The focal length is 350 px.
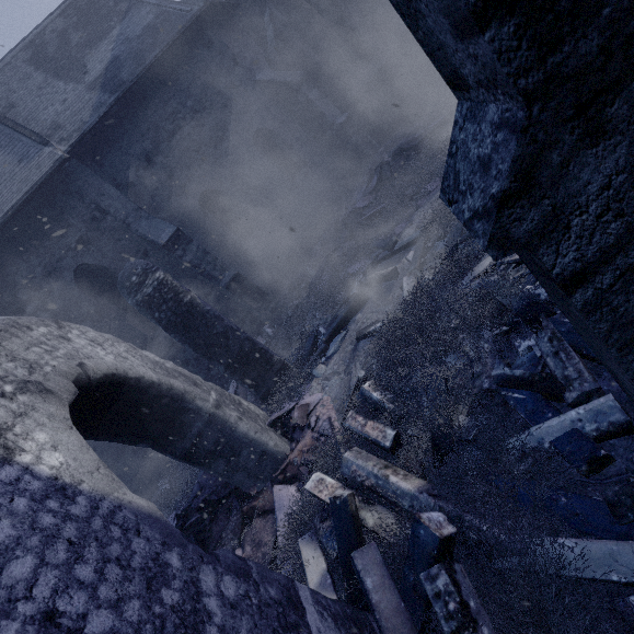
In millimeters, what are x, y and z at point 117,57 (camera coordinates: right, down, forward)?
(-6010, -7836, 11066)

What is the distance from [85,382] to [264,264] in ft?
29.7

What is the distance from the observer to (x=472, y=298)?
3.76m

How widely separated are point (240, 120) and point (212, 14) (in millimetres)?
3563

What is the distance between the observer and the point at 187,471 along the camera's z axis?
27.3 feet

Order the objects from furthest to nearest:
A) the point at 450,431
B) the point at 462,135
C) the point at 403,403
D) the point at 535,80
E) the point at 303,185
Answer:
the point at 303,185 > the point at 403,403 > the point at 450,431 > the point at 462,135 > the point at 535,80

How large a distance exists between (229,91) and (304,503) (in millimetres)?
12412

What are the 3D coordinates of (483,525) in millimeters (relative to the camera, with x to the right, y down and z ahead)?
(1169, 1460, 2372)

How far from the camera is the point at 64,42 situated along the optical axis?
12.1 meters

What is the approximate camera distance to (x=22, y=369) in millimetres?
2753

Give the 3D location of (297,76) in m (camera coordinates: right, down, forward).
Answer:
(-0.61, -7.74, 11.57)

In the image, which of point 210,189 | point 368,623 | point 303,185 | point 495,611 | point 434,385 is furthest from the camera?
point 303,185

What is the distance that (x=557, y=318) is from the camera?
3012 millimetres

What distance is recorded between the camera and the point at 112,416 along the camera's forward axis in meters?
4.14

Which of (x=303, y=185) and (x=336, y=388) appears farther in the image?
(x=303, y=185)

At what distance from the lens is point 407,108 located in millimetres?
10928

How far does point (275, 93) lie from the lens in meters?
11.9

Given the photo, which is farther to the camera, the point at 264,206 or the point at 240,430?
the point at 264,206

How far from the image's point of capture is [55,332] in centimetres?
388

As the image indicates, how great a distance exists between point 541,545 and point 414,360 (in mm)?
2210

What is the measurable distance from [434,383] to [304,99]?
1140cm

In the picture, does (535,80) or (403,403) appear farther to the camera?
(403,403)

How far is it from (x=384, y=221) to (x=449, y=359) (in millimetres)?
5324
